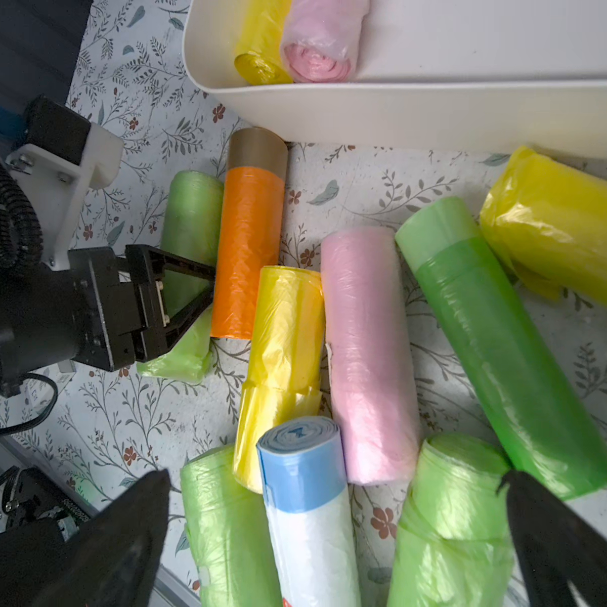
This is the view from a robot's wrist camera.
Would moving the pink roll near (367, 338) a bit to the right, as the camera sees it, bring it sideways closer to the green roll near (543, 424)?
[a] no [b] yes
[b]
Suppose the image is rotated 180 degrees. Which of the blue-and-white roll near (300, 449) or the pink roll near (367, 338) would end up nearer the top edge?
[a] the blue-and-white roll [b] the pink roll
[a]
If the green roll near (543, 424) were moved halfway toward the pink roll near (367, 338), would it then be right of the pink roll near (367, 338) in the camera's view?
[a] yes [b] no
[a]
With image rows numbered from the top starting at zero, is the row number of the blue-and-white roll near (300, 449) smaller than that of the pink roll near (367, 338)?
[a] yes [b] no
[b]
